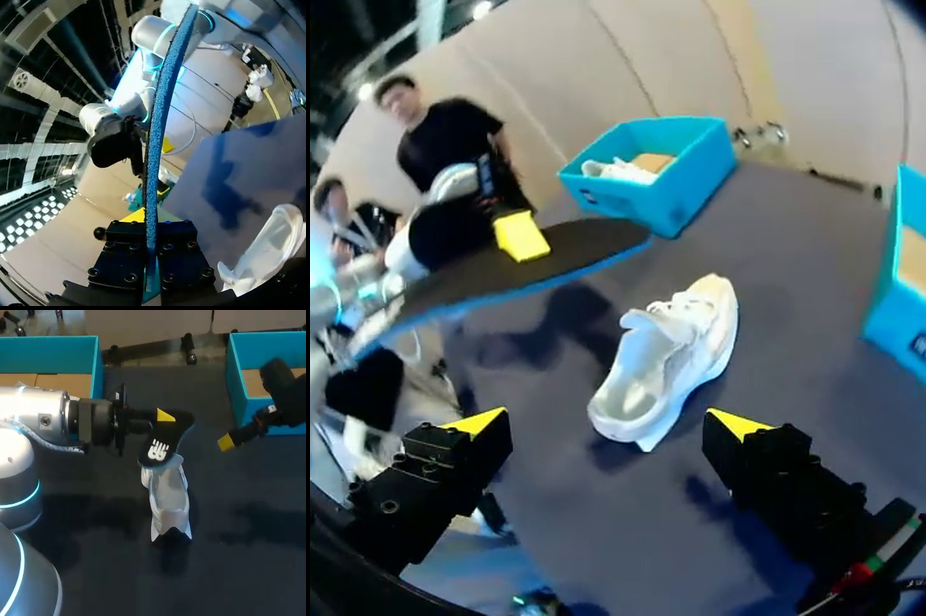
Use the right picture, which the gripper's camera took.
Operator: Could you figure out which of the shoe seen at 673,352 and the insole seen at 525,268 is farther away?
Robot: The shoe
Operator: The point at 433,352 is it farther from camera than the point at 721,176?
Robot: Yes
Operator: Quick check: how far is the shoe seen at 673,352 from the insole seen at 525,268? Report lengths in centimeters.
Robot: About 20.4 cm
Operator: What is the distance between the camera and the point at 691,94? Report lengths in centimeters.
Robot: About 154.9 cm
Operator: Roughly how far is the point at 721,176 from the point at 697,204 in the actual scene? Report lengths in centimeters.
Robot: About 11.1 cm
